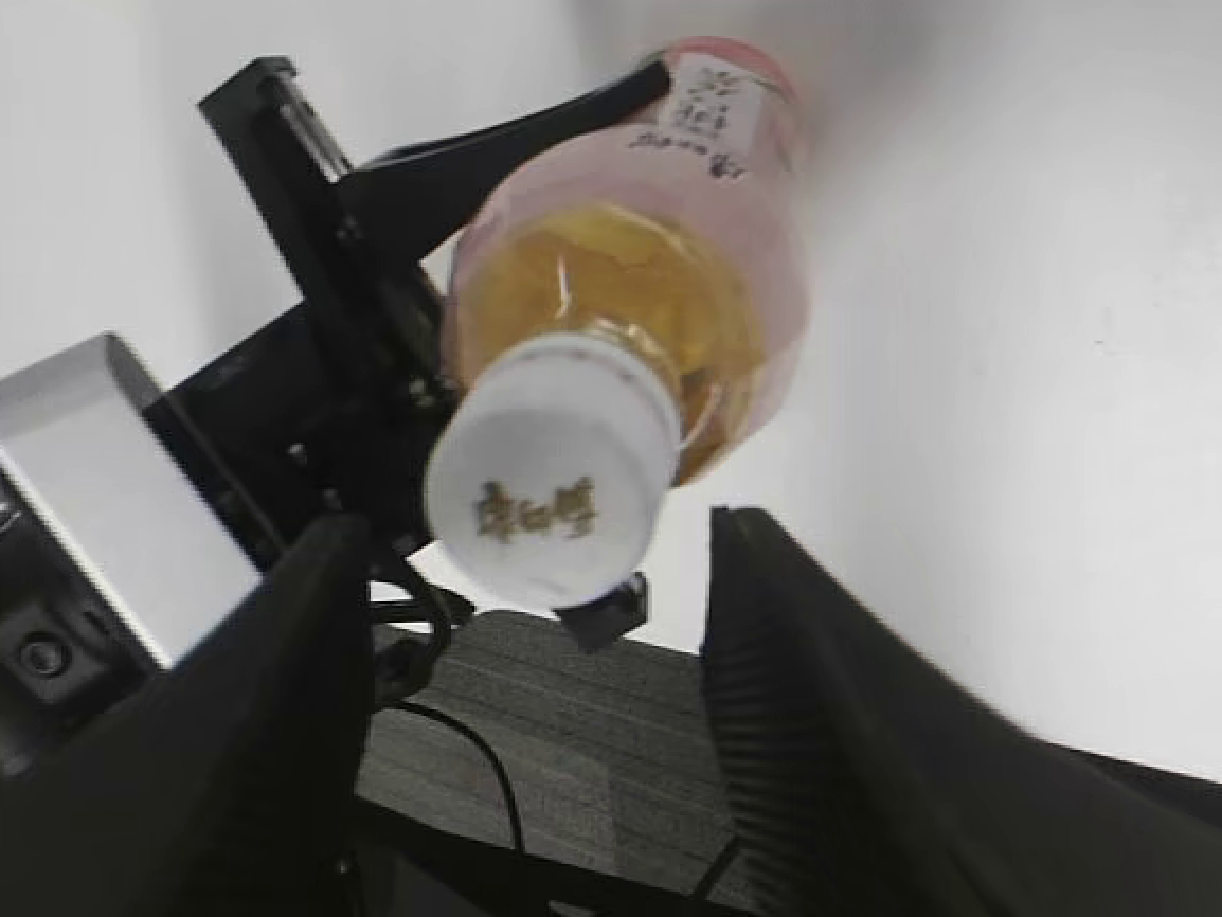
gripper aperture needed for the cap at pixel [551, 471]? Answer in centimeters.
2.8 cm.

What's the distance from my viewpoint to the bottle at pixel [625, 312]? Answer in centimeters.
15.4 cm.

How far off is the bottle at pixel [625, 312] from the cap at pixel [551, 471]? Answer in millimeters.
36 mm.

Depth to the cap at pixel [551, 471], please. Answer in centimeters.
12.7 cm.

